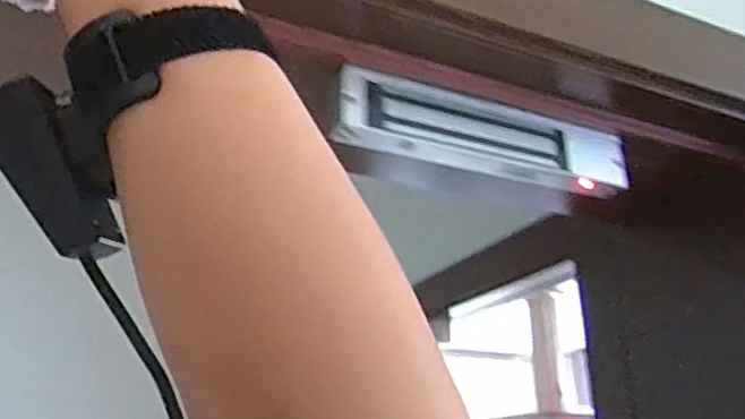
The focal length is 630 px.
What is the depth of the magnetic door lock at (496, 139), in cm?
48.5
